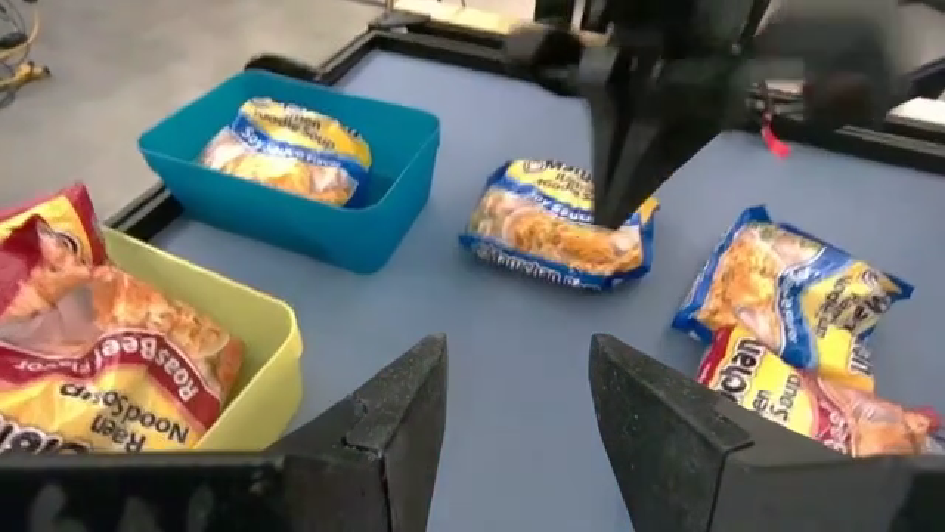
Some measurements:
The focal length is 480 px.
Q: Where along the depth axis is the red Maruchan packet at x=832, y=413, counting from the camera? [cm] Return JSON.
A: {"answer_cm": 23.2}
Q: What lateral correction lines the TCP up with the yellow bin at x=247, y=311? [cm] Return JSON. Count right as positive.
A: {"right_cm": -13.3}
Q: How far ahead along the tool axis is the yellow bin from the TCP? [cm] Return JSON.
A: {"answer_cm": 13.4}
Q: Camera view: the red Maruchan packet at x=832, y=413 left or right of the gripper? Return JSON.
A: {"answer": "right"}
